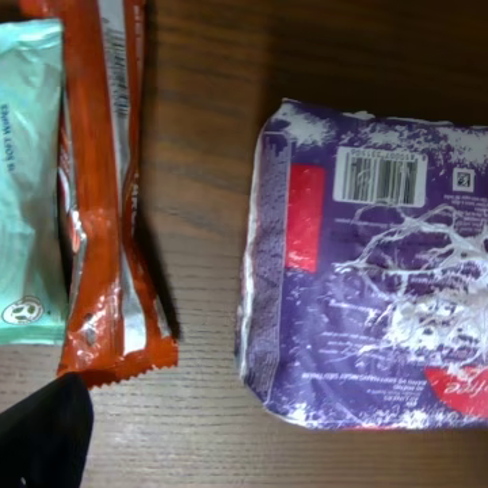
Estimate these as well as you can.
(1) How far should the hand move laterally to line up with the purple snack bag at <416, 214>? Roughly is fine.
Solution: right 0.05m
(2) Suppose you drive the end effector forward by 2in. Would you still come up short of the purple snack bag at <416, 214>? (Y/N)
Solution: Y
